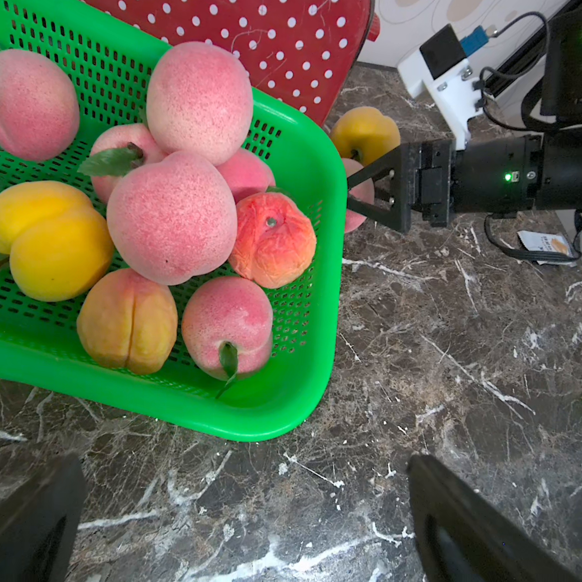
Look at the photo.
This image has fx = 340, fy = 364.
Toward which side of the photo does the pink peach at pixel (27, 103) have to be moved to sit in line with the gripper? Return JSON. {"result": "right"}
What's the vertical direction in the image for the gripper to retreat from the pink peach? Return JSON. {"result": "down"}
